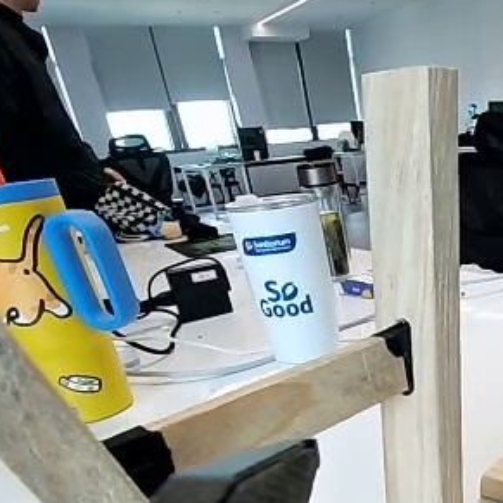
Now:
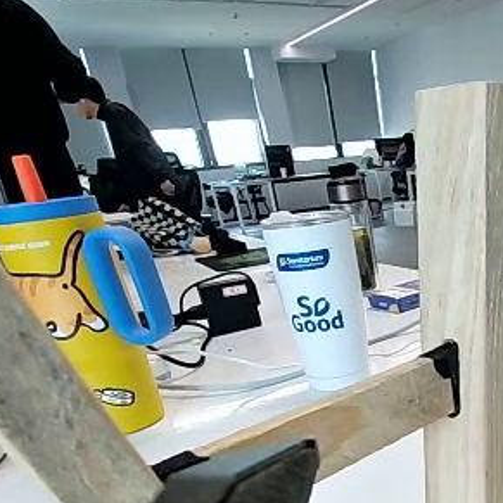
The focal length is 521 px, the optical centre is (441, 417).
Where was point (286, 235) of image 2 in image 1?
[252, 219]
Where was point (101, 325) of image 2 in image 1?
[64, 311]
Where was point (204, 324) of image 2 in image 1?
[174, 310]
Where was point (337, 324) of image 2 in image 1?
[307, 308]
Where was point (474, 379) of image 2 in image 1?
[426, 357]
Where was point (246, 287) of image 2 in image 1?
[215, 273]
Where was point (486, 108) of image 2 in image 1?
[429, 92]
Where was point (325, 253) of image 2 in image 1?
[292, 237]
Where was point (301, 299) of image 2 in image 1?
[269, 284]
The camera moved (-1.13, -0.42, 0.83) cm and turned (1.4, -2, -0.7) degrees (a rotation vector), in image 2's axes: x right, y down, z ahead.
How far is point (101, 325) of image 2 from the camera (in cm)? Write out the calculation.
Match in image 1: (64, 311)
Lens distortion: small
With the camera's turn undone = (64, 311) rotated by (-1.4, 2, 0.7) degrees = (94, 322)
Parallax in x = 94 - 101 = -7 px, too small to triangulate
Estimated depth ≈ 46.0 cm
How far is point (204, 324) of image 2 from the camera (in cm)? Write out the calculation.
Match in image 1: (174, 310)
Lens distortion: small
With the camera's turn undone = (174, 310) rotated by (-1.4, 2, 0.7) degrees = (199, 322)
Parallax in x = 199 - 204 = -5 px, too small to triangulate
Estimated depth ≈ 78.7 cm
